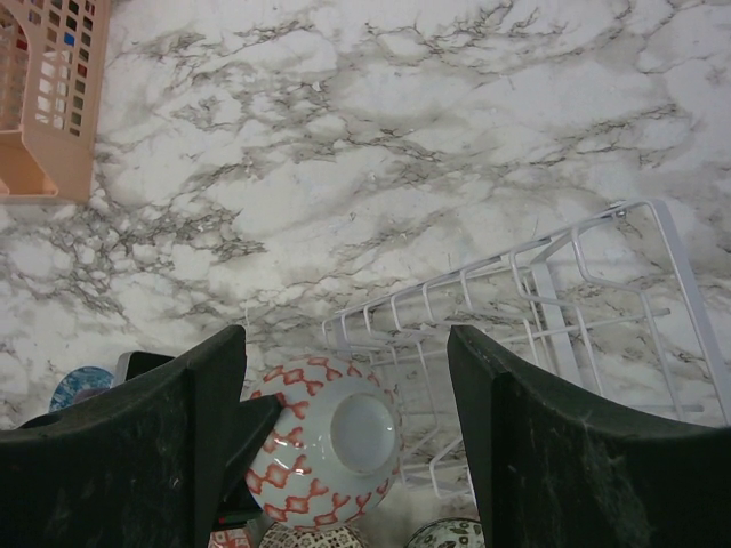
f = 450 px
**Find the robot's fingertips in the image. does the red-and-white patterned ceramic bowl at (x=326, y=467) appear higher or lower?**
The red-and-white patterned ceramic bowl at (x=326, y=467) is lower in the image.

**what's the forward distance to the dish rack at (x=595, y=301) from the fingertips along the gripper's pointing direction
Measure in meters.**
Estimated 0.145 m.

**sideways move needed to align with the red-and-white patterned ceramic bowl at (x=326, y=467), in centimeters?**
Should be 1.7 cm left.

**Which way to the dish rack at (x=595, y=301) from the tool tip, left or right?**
Should be right.

